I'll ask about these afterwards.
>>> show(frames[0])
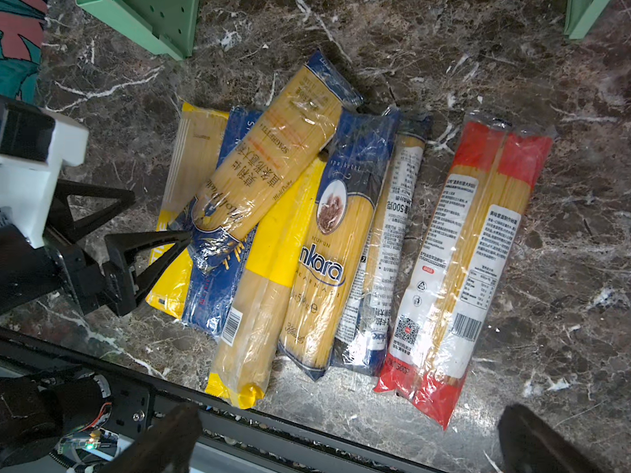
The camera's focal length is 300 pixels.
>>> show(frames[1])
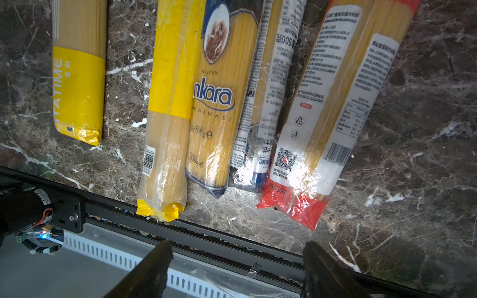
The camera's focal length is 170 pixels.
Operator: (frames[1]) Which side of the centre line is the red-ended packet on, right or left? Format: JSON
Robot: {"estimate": "right"}
